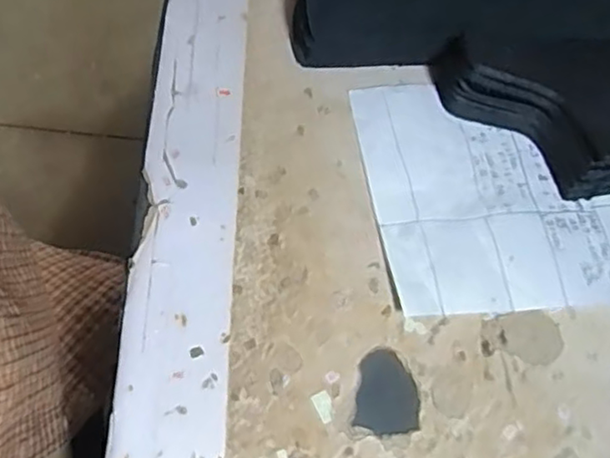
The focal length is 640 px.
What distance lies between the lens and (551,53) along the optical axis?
1.338ft

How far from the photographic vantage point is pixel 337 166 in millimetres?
406

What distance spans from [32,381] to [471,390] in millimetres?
239

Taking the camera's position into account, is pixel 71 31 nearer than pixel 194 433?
No

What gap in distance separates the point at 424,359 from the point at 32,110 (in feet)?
3.78

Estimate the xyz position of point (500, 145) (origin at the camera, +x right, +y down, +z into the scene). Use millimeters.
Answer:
(119, -55, 435)

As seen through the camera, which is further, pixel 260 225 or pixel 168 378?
pixel 260 225

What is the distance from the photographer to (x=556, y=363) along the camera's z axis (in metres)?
0.40

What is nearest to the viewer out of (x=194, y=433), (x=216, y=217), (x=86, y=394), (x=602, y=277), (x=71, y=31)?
(x=194, y=433)

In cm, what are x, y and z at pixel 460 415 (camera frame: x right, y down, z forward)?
(7.7, 9.5, 37.6)

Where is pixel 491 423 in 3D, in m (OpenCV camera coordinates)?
(0.093, 0.099, 0.379)

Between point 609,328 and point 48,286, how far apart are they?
398mm

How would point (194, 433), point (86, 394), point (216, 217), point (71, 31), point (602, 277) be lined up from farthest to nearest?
point (71, 31) → point (86, 394) → point (602, 277) → point (216, 217) → point (194, 433)

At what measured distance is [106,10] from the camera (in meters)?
1.39

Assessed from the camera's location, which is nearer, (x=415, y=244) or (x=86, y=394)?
(x=415, y=244)

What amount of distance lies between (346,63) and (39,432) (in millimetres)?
297

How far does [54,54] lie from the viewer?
1.34 m

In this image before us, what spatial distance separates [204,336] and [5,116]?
1120mm

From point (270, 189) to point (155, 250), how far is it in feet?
0.26

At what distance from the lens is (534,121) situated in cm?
42.1

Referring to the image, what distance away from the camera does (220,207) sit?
0.38 metres

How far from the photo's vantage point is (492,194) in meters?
0.42

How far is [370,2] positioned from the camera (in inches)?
16.04
